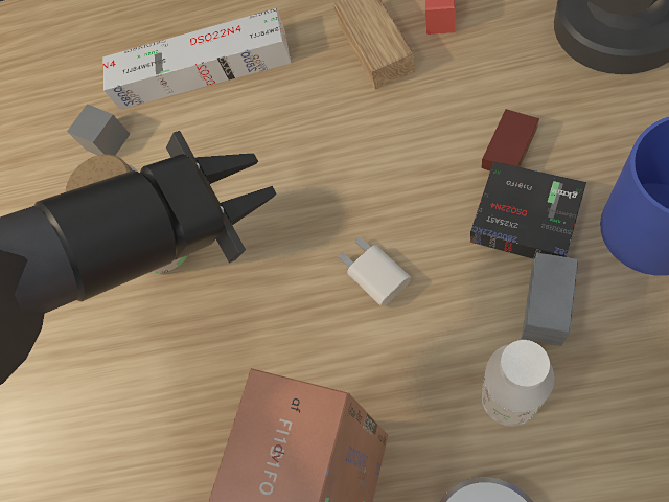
Work out how far the box at (x=527, y=211) is from the camera's viewpoint. Give it in millimeters. -> 547 mm
Work out how far the surface at (x=552, y=110) is from the camera's viewpoint. Give it in millimeters. -> 611 mm
Work out how far the surface at (x=509, y=299) is from the camera's viewpoint. Give it in millimeters. -> 547 mm
Work out how far the block at (x=375, y=40) is from the camera's viewpoint. Give it in millimeters. -> 645 mm
